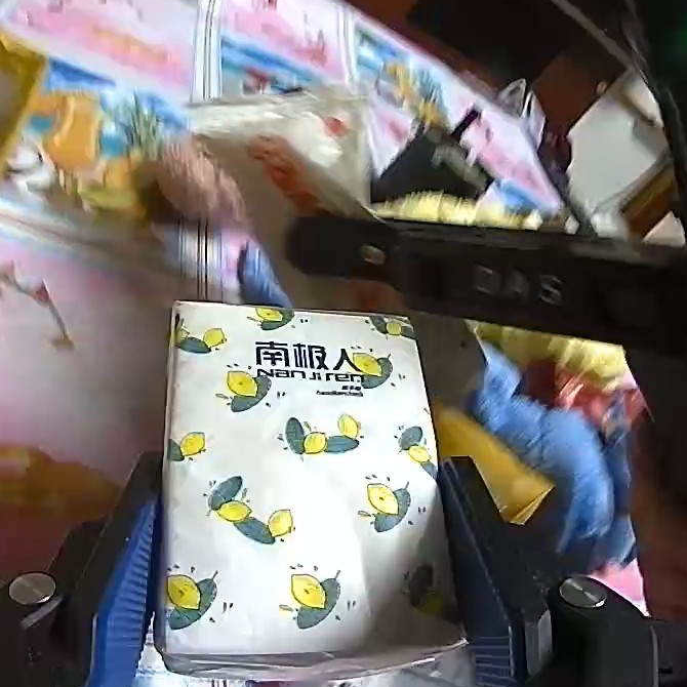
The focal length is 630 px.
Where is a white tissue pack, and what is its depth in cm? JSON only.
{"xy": [302, 510], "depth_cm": 10.6}
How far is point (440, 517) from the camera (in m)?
0.108
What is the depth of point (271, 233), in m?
0.203
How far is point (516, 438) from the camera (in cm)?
24.9
